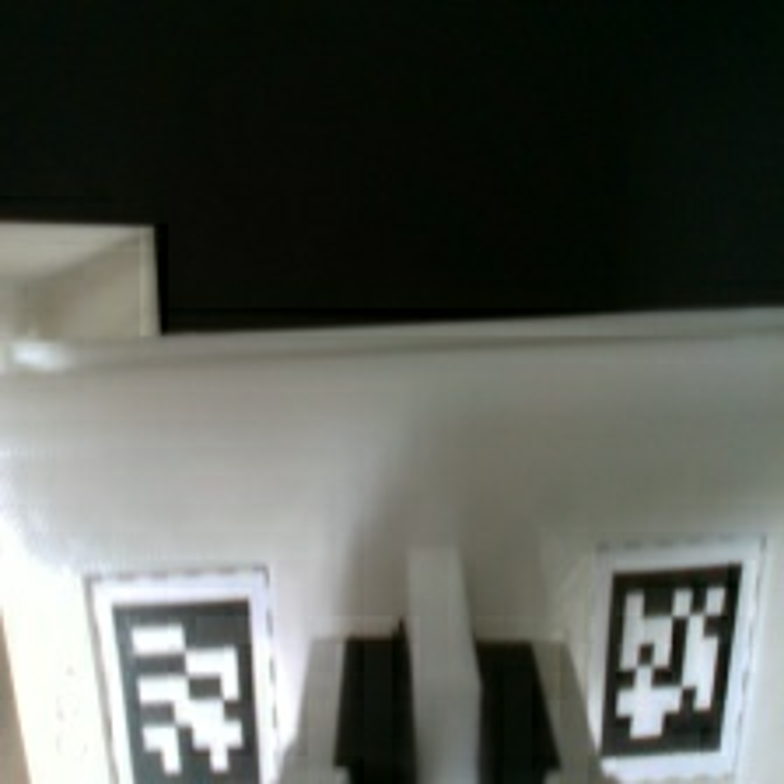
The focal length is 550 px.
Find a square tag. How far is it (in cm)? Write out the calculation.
Position in the image: (187, 659)
Opposite edges: (107, 684), (272, 675)
Size in the image = √((272 − 107)² + (684 − 675)²) = 165 px
True size ≈ 2.5 cm
Distance = focal length × true size ÷ size in the image = 550 × 2.5 ÷ 165 = 8.3 cm
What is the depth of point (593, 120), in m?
0.127
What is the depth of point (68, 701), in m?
0.085
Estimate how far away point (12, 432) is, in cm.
7.7
